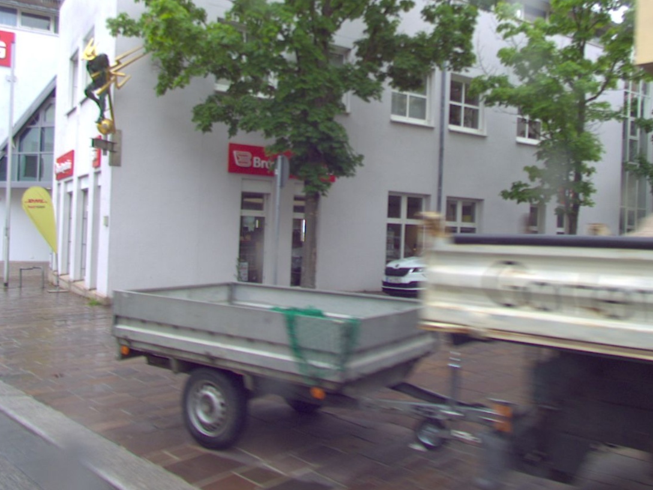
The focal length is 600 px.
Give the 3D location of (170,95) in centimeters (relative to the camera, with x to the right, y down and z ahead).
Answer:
(-335, -311, 1274)

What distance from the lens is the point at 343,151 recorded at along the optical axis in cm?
1220

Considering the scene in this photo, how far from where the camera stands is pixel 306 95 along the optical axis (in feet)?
35.1

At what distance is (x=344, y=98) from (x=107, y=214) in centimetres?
658

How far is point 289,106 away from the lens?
11.3 meters

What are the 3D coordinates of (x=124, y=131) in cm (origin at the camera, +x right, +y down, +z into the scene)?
(-415, -228, 1227)

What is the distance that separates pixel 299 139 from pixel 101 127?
4385 millimetres

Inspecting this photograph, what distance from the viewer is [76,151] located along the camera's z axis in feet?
51.2

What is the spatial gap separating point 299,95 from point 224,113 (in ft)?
7.29

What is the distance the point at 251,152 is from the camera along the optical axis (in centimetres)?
1370

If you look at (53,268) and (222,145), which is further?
(53,268)

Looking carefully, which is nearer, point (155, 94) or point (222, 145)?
point (155, 94)

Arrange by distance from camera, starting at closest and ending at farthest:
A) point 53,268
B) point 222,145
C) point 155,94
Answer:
point 155,94 < point 222,145 < point 53,268

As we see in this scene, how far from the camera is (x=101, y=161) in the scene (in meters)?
13.1

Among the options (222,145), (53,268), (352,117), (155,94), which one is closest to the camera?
(155,94)

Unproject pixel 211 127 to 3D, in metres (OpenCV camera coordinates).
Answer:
(-2.23, -2.22, 11.61)

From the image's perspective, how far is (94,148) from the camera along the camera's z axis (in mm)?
13139

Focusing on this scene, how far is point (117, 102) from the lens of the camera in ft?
39.9

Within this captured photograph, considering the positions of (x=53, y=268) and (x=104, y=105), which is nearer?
(x=104, y=105)

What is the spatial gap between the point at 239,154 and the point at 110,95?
2964 millimetres

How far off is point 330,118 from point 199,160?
3.54 meters

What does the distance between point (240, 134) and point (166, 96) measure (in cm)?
185

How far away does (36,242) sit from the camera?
2193 cm
